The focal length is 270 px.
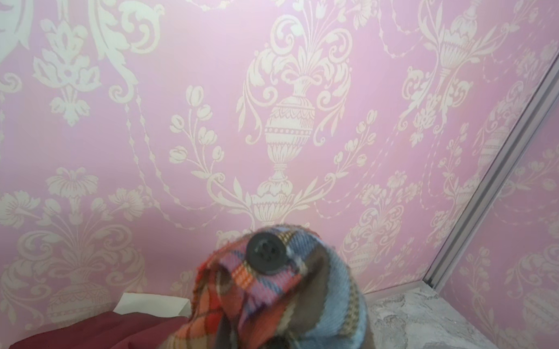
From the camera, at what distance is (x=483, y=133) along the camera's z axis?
0.648 meters

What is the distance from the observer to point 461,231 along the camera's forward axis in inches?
31.22

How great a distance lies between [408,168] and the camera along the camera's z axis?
1.910ft

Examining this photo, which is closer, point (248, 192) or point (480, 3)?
point (248, 192)

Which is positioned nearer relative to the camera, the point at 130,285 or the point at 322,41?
the point at 322,41

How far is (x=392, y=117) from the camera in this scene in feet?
1.621

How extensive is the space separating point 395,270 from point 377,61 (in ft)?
1.776

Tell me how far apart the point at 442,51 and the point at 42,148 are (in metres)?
0.585

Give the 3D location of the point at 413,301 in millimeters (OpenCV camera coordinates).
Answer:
(334, 302, 750)

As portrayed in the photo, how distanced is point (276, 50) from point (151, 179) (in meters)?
0.223

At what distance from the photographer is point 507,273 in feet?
2.414

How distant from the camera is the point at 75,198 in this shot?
305 mm

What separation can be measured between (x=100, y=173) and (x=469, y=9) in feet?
1.935

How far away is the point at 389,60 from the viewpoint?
435 mm

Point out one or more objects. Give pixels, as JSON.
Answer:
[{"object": "black button", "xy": [266, 254]}]

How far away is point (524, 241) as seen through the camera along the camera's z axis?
70.7 centimetres

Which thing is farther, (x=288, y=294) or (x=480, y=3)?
(x=480, y=3)

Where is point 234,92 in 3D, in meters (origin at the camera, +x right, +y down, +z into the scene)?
(-0.060, -0.098, 0.342)
